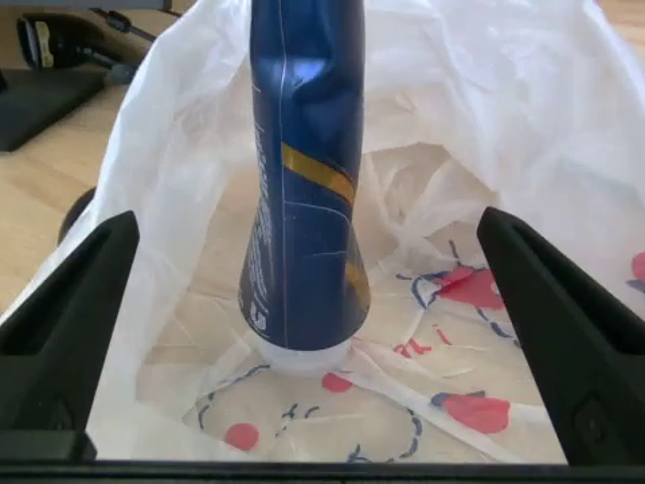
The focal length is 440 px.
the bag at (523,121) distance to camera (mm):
216
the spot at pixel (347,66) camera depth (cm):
10
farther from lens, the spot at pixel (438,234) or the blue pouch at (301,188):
spot at pixel (438,234)
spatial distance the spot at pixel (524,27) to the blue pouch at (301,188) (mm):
142
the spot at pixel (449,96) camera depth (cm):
22
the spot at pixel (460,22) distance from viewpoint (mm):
202
